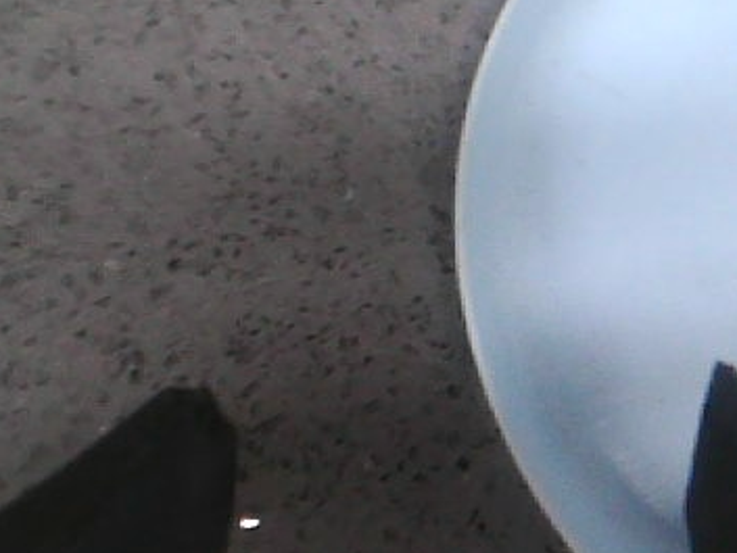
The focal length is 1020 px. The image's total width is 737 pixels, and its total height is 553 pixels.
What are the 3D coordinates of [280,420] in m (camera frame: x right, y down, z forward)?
(-0.016, 0.027, 0.197)

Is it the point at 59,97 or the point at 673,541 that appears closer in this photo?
the point at 673,541

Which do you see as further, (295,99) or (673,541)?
(295,99)

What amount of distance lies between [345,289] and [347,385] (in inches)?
0.73

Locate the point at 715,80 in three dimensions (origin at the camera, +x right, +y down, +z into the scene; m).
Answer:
(0.071, -0.040, 0.204)

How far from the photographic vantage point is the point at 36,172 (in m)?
0.209

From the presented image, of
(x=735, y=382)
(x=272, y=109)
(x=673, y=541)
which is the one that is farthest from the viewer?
(x=272, y=109)

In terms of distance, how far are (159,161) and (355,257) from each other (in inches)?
1.72

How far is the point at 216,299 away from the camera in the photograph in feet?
0.664

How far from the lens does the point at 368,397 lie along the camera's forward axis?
19.7 cm

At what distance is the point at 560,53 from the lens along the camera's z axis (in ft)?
0.653

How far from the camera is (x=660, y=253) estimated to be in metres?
0.198

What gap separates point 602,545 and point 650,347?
0.135ft

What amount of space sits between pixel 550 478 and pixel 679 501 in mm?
31

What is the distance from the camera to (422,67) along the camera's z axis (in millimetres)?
209

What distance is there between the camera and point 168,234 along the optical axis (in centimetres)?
20.5

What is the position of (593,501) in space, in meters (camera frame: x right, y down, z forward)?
(0.040, 0.040, 0.180)

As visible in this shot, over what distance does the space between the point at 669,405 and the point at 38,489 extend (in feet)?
0.428

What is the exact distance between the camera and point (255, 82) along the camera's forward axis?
8.27 inches

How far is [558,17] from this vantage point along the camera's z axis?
0.643 feet

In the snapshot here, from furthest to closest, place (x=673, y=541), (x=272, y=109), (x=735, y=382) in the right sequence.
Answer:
1. (x=272, y=109)
2. (x=673, y=541)
3. (x=735, y=382)

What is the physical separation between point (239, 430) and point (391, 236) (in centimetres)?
4.7
